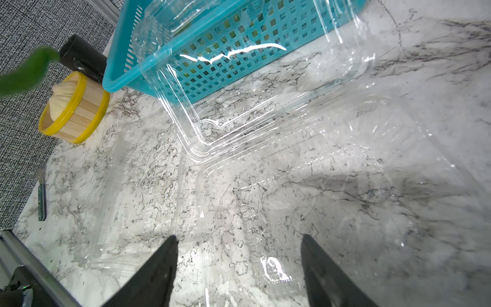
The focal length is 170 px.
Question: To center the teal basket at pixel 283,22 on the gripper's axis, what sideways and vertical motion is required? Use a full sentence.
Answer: In the plane normal to the approach direction, the tool must move to align with the teal basket at pixel 283,22 by 5.0 cm right and 12.0 cm up.

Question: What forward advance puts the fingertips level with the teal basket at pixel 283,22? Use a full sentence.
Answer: Depth-wise, along the approach, the teal basket at pixel 283,22 lies in front of the fingers by 17.3 cm.

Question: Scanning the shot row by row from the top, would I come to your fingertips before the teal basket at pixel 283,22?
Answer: No.

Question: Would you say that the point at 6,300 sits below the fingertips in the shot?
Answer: Yes.

